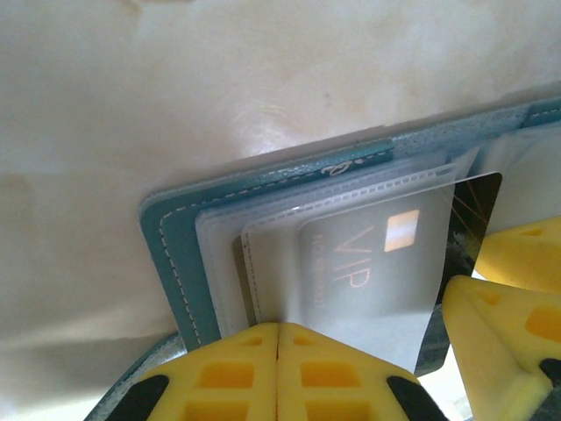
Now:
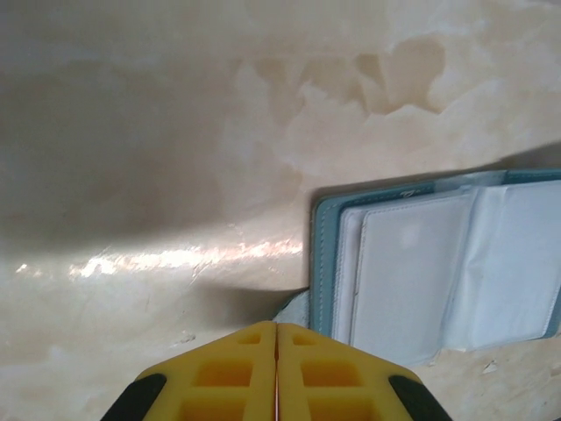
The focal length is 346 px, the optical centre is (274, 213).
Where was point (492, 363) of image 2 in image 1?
hidden
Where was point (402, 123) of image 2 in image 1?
[248, 14]
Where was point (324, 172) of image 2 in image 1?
[83, 159]
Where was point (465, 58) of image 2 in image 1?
out of view
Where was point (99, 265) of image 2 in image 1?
out of view
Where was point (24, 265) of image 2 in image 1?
out of view
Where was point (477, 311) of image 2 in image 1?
hidden
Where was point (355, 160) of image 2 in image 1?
[151, 119]
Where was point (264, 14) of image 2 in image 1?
out of view
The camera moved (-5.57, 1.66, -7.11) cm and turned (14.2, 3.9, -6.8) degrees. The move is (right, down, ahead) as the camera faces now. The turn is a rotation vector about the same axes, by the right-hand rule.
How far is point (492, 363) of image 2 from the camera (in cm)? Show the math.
Match in image 1: hidden, so can't triangulate
Estimated depth: about 23.4 cm
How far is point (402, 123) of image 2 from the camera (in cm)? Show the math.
Match in image 1: (248, 14)
Lens distortion: small
Corrected for the turn = (248, 14) rotated by (-14.2, -3.9, 6.8) degrees = (245, 112)
Parallax in x = 245 - 402 = -157 px
Pixels from centre = 245 - 274 = -29 px
Depth = (focal length * move right - pixels from centre * move ahead) / parallax = (346 * (-5.57) - (-29) * (-7.11)) / (-157) = (-1927.22 - 206.19) / (-157) = -2133.41 / (-157) = 13.6 cm
